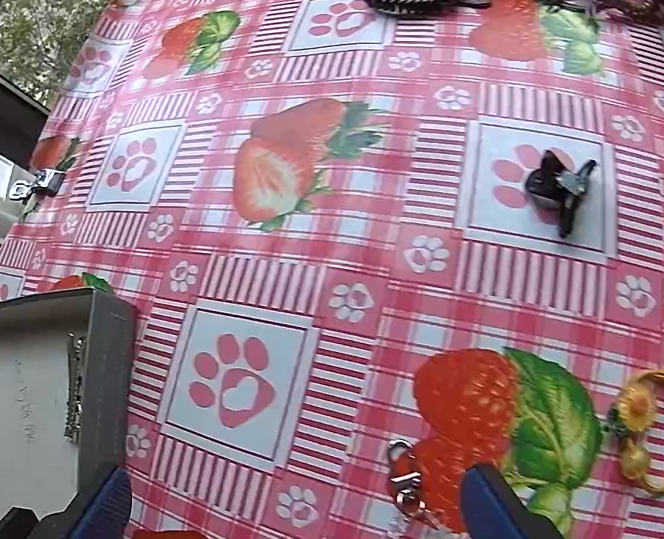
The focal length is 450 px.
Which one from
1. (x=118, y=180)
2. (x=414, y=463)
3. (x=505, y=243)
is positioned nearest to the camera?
(x=414, y=463)

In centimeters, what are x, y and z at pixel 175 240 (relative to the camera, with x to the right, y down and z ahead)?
(-9.2, -1.9, 26.0)

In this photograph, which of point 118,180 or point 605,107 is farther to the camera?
point 118,180

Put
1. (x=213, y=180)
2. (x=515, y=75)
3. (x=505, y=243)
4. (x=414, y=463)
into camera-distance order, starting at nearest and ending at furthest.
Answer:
(x=414, y=463) → (x=505, y=243) → (x=515, y=75) → (x=213, y=180)

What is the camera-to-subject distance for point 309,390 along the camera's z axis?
0.661 feet

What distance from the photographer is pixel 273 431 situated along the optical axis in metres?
0.199

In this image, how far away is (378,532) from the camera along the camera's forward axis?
0.553 feet

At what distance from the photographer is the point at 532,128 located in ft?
0.708

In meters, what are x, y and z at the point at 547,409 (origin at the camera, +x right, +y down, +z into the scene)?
(0.091, 0.054, 0.168)

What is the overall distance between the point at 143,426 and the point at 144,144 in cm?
19.9

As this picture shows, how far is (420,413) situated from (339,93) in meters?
0.186

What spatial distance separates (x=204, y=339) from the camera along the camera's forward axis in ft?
0.748

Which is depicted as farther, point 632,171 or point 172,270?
point 172,270

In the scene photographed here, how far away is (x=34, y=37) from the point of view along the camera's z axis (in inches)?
119.58

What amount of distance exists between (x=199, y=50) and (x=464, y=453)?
1.101 feet

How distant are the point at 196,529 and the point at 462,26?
0.332 m

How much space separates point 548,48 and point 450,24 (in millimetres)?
64

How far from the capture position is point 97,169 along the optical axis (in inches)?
12.42

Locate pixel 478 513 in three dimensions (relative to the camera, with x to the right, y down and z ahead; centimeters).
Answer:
(3.6, 5.6, 9.2)

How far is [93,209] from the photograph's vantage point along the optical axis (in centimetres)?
29.8

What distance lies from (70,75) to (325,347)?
1.236 ft

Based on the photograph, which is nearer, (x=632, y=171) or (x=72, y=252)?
(x=632, y=171)

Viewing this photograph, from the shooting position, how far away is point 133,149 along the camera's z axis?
30.5 centimetres
